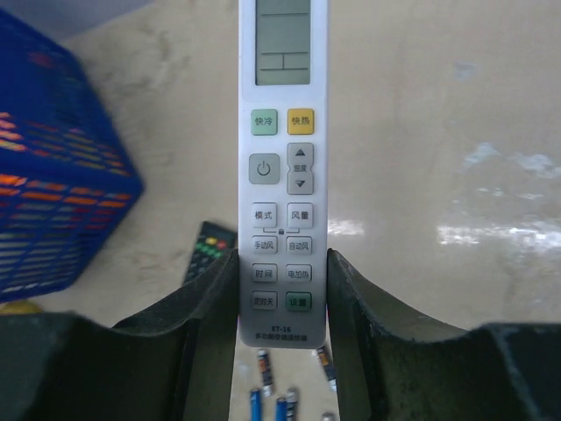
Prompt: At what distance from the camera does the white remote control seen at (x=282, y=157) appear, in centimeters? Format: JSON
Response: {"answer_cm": 13.0}

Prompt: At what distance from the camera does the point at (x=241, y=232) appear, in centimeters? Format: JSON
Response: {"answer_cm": 13.3}

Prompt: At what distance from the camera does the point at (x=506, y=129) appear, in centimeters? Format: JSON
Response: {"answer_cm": 25.4}

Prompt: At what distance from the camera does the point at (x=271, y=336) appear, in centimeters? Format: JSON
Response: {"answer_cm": 13.3}

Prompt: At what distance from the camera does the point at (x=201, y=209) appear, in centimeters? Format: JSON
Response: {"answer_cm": 40.1}

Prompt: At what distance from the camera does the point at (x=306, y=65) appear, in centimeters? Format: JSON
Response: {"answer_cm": 12.8}

